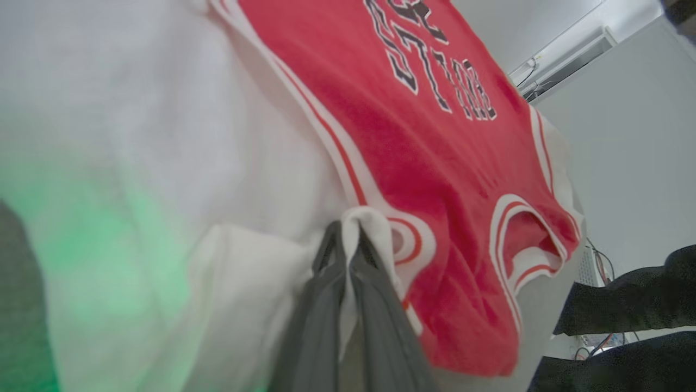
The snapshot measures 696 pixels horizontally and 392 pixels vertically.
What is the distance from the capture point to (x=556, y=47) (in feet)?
3.529

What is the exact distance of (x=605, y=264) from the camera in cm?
107.2

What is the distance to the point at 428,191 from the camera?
129 mm

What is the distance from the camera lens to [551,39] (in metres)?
1.005

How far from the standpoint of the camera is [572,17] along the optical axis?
3.032ft

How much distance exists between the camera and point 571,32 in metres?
1.021

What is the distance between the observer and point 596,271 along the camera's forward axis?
1.051 meters

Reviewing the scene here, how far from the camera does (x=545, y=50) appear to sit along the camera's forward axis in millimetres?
1071
